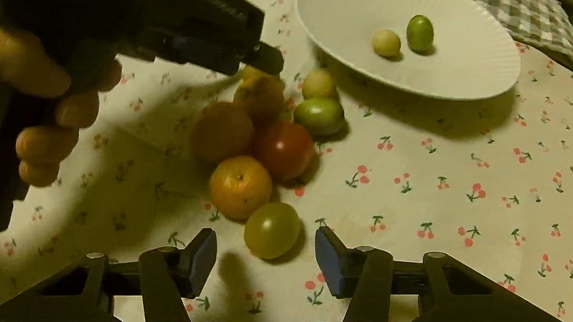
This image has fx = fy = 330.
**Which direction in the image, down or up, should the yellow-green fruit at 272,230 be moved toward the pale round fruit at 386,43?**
Up.

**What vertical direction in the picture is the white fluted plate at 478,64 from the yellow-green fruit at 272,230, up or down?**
Up.

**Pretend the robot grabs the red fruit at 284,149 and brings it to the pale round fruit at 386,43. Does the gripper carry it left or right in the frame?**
Right.

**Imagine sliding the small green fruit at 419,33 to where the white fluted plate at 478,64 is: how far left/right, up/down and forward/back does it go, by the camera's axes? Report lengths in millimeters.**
Right: 51 mm, then down: 28 mm, then back: 16 mm.

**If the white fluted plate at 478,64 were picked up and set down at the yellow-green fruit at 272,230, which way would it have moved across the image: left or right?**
Left.

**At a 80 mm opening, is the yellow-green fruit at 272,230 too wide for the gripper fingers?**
Nope.

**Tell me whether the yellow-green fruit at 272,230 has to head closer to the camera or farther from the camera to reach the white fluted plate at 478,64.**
Farther.

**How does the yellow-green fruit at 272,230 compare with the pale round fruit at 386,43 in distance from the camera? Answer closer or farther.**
Closer.

